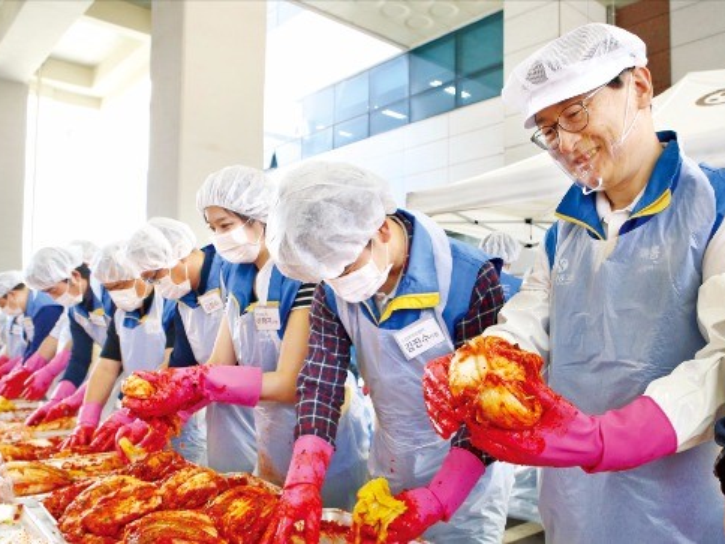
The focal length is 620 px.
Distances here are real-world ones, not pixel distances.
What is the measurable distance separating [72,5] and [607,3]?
5877 mm

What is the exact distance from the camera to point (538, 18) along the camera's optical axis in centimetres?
665

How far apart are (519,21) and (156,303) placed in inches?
211

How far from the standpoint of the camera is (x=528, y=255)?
7988 mm

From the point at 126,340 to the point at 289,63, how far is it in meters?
9.05

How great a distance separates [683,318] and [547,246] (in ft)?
1.38

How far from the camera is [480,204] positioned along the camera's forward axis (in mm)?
4350

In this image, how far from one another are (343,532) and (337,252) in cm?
74

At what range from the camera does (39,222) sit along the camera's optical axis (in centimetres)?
995

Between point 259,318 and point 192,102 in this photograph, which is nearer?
point 259,318

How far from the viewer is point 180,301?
117 inches

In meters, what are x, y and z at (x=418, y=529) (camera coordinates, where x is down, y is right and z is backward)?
(0.60, 0.13, -1.44)

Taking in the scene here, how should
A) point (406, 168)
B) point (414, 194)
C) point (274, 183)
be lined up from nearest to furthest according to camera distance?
point (274, 183) < point (414, 194) < point (406, 168)

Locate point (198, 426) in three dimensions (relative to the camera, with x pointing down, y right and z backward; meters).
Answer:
(0.77, -0.81, -3.09)

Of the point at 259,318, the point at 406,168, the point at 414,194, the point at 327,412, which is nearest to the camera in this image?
the point at 327,412

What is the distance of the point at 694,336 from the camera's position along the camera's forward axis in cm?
125

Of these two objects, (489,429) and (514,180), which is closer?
(489,429)

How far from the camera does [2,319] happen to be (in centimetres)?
661

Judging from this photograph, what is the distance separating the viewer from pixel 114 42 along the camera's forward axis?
967cm

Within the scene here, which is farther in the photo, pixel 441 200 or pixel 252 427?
pixel 441 200

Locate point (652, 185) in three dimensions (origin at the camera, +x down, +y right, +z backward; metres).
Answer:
(-0.18, 0.61, -1.29)

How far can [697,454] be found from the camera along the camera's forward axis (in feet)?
4.13

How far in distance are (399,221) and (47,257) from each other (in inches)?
133
